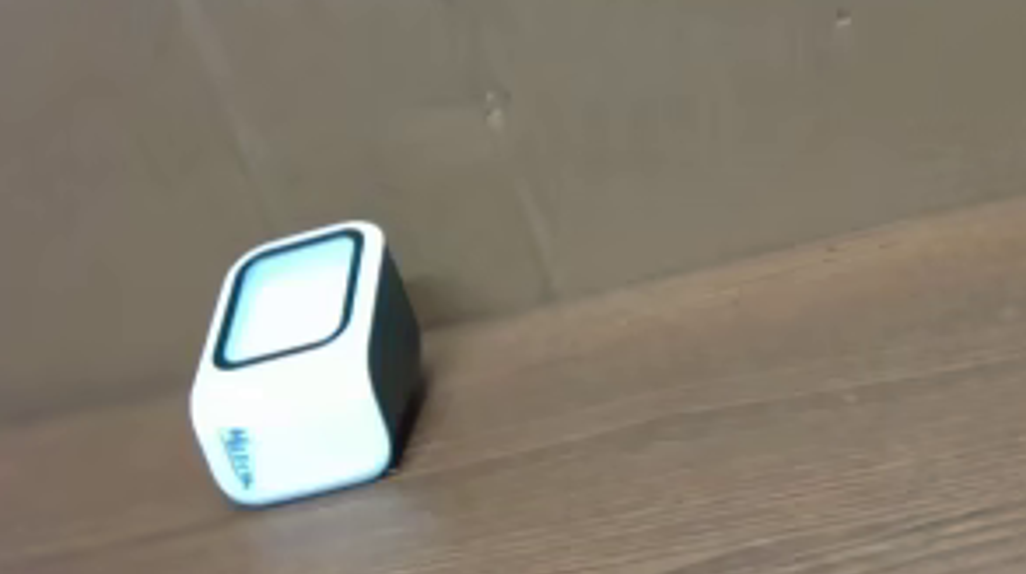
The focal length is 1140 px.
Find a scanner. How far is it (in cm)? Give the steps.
Location: (309, 365)
Opposite edges: (191, 393), (419, 336)
Span in pixels = √((419 - 191)² + (393 - 336)²) = 235 px
True span ≈ 11.2 cm
Distance from the camera = focal length × true span / span in pixels = 1140 × 11.2 / 235 = 54.3 cm
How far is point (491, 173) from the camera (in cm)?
64.0
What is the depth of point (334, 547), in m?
0.489
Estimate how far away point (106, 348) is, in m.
0.715
